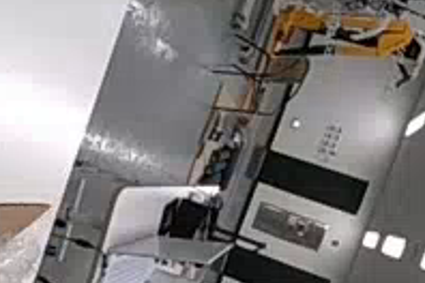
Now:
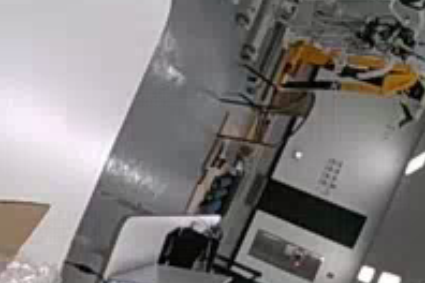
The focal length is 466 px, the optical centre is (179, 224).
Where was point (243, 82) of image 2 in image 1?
[235, 52]
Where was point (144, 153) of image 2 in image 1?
[141, 130]
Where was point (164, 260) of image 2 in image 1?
[164, 232]
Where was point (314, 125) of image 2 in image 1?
[310, 91]
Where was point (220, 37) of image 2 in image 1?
[208, 6]
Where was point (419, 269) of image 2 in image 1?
[424, 229]
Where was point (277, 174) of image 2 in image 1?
[276, 145]
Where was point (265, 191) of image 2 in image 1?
[264, 163]
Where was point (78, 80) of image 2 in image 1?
[49, 32]
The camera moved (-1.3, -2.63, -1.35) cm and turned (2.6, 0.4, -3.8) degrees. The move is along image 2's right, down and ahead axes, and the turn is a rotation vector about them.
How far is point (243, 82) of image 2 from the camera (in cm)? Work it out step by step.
Same point in image 1: (235, 52)
Lens distortion: small
Corrected for the turn = (235, 52) rotated by (-2.6, -0.4, 3.8) degrees = (241, 80)
Disparity in x = 241 - 243 = -2 px, too small to triangulate
Estimated depth ≈ 468.0 cm
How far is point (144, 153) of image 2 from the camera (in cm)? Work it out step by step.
Same point in image 1: (141, 130)
Lens distortion: small
Corrected for the turn = (141, 130) rotated by (-2.6, -0.4, 3.8) degrees = (144, 149)
Disparity in y = 149 - 153 = -4 px, too small to triangulate
Estimated depth ≈ 328.6 cm
